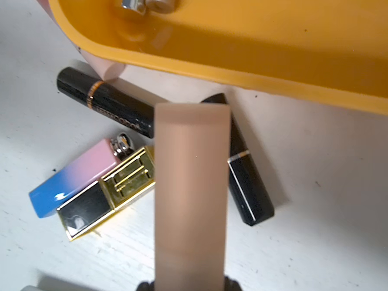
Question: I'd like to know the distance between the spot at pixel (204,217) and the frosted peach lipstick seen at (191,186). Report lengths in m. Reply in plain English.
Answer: The distance from the spot at pixel (204,217) to the frosted peach lipstick seen at (191,186) is 0.009 m.

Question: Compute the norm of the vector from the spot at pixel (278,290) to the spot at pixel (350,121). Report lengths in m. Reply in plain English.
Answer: The distance of the spot at pixel (278,290) from the spot at pixel (350,121) is about 0.105 m.

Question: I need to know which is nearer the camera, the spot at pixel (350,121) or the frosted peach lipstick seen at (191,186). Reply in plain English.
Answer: Of the spot at pixel (350,121) and the frosted peach lipstick seen at (191,186), the shallower in depth is the frosted peach lipstick seen at (191,186).

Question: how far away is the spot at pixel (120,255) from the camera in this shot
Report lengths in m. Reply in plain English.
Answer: The distance from the camera to the spot at pixel (120,255) comes out to 0.206 m.

